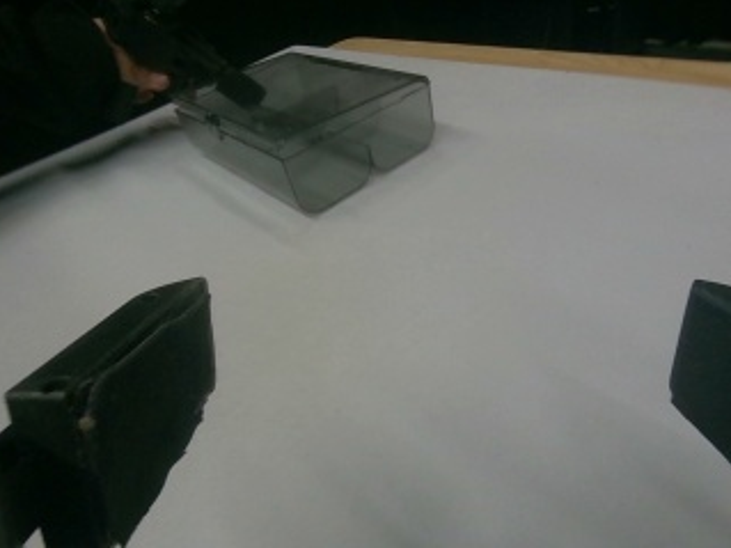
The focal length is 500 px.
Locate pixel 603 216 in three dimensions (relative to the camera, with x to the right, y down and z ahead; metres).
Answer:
(0.127, -0.031, 0.259)

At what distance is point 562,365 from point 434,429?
0.06 m

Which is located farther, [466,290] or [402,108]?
[402,108]

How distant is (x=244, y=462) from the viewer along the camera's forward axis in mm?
194

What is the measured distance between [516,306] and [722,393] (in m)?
0.15

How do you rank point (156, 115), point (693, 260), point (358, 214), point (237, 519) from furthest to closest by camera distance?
point (156, 115), point (358, 214), point (693, 260), point (237, 519)

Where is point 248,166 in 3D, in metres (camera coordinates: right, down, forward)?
(-0.083, -0.077, 0.360)

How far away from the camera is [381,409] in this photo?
0.20m

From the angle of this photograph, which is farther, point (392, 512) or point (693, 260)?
point (693, 260)

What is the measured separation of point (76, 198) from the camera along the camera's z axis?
431 mm

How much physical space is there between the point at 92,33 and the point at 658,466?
0.49 metres

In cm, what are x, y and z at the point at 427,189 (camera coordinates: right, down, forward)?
(4.0, -5.4, 31.9)

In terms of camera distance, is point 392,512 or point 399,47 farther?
point 399,47

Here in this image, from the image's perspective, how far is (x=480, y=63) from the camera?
1.652 ft

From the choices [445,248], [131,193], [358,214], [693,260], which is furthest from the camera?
[131,193]

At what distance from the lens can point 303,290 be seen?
10.50 inches

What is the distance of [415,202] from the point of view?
30.9 cm

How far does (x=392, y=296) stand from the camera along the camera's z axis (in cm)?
24.7

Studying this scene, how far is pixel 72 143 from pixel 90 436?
0.57 meters

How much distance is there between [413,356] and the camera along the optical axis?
0.21 metres

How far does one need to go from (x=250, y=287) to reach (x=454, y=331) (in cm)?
12.0

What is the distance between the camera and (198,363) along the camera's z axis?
8.0 cm

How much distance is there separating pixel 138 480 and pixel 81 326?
0.26m
